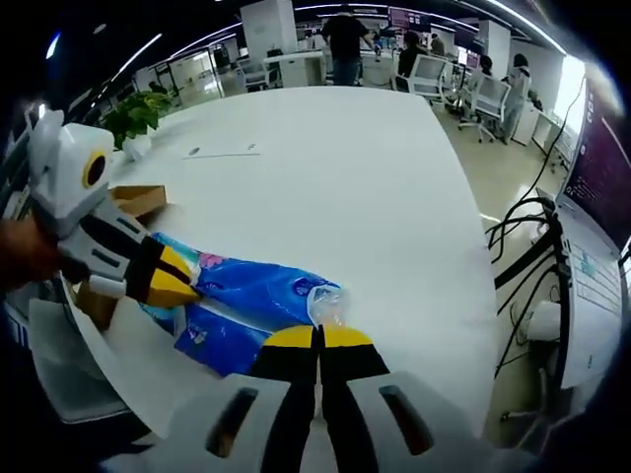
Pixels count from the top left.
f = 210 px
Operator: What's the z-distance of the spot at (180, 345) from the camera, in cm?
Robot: 12.4
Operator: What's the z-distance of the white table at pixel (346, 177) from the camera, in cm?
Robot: 35.0
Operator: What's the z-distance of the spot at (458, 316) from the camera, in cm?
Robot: 19.0
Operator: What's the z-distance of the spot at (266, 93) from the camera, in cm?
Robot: 79.7
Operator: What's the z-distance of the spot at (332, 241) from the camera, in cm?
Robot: 27.5
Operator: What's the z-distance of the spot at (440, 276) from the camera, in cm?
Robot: 22.5
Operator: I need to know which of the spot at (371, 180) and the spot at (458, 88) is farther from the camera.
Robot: spot at (458, 88)
